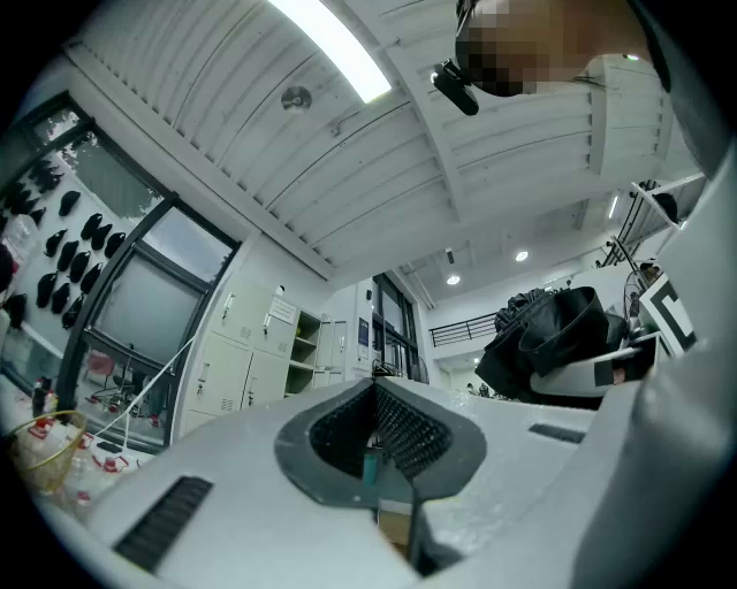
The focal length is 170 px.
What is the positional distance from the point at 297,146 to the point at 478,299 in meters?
7.14

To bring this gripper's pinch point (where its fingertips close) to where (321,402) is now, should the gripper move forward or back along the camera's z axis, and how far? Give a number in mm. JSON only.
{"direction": "back", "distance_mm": 34}

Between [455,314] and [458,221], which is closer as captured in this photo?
[458,221]

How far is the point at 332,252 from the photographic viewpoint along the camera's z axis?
2.37m

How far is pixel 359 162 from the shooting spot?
138.7cm

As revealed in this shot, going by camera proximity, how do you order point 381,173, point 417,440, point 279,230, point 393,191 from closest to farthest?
point 417,440 → point 381,173 → point 393,191 → point 279,230

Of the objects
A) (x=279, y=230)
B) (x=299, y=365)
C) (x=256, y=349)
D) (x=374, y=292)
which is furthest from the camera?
(x=374, y=292)

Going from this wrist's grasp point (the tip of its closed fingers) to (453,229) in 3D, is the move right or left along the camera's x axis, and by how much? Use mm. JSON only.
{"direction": "right", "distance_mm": 904}

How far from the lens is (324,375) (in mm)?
1343

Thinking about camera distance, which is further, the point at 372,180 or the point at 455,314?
the point at 455,314

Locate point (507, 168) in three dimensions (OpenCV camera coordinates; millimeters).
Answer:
(1390, -1270, 1260)

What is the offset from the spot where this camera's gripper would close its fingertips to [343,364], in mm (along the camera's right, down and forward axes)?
(-225, 534, 1266)

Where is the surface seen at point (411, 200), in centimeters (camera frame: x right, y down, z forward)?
(44.6, -99.6, 171.0)

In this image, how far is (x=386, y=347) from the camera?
162.14 inches

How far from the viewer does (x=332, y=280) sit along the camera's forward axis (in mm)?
2547

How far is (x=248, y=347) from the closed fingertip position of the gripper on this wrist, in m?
1.22

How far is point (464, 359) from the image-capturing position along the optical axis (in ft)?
19.95

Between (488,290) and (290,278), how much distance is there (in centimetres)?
694.7

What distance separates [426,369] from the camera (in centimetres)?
550.6

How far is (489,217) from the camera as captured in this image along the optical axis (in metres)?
1.51

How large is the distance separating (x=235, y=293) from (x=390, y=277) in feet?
15.81

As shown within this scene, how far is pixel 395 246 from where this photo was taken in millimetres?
2124

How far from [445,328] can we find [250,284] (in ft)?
22.32

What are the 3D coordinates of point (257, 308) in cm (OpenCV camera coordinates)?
(-80.6, 11.1, 111.9)

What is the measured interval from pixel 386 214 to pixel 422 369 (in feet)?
16.90

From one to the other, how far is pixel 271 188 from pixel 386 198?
49.23 inches
